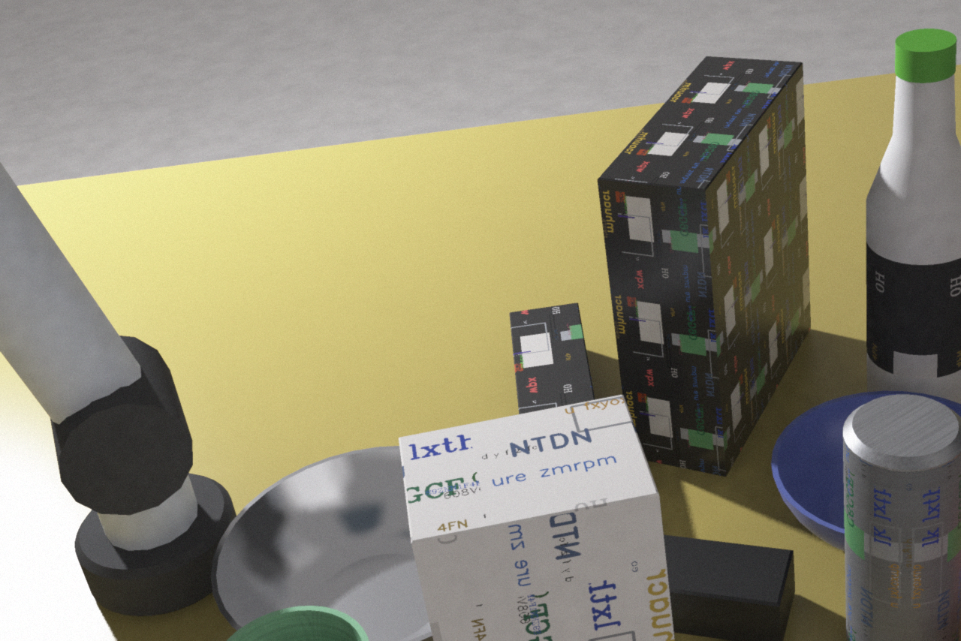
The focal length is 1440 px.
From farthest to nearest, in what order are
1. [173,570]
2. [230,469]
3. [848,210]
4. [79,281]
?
[848,210], [230,469], [173,570], [79,281]

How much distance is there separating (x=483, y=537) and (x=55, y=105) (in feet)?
10.615

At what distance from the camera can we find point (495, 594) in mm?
586

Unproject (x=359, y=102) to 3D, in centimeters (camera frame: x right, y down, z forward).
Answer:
(-27.5, -49.8, 330.2)

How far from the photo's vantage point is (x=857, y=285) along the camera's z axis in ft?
3.203

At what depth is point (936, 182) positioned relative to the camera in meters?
0.756

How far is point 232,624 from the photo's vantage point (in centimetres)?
72.3

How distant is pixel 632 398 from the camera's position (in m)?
0.830

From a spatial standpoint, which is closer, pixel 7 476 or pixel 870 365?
pixel 870 365

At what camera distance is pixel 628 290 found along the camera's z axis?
0.788m

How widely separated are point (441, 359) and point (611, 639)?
39.2 centimetres

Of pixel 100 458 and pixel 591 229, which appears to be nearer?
pixel 100 458

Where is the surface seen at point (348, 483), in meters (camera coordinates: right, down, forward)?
(-0.075, 0.093, 0.827)

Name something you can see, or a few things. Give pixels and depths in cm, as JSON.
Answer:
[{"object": "can", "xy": [902, 520], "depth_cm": 63.1}, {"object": "bottle", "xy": [917, 229], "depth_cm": 76.4}]

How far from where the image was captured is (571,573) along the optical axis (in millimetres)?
585

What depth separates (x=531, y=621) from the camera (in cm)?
59.7

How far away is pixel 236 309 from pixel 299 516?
0.293 meters

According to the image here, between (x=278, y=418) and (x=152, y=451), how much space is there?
7.68 inches
